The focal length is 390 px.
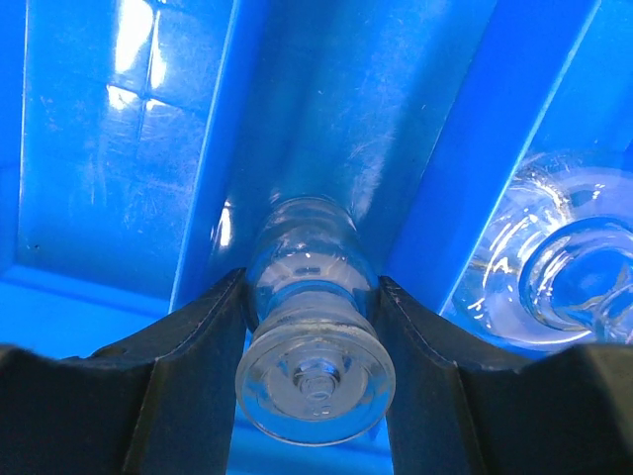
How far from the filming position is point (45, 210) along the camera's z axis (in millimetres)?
166

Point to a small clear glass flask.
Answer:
(315, 332)

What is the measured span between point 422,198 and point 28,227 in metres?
0.173

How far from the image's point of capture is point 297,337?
90 millimetres

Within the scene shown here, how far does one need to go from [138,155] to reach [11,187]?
0.173ft

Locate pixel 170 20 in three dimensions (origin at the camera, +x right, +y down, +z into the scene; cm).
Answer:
(-5.4, -8.0, 14.1)

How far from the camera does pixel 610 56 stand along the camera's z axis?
155mm

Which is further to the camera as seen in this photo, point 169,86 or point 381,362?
point 169,86

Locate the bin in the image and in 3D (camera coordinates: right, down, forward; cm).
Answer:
[148, 148], at (-7.0, -3.6, 15.9)

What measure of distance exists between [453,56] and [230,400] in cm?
14.9

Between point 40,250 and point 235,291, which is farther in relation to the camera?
point 40,250

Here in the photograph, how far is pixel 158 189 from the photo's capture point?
166mm

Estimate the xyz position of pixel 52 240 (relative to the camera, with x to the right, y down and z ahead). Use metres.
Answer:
(-0.119, 0.002, 0.172)

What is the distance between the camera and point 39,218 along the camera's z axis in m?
0.168

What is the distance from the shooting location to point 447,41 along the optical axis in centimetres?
15.0

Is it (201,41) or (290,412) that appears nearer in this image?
(290,412)

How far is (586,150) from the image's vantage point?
0.170 meters

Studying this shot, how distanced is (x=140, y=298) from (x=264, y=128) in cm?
10.0

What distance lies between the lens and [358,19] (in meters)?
0.145
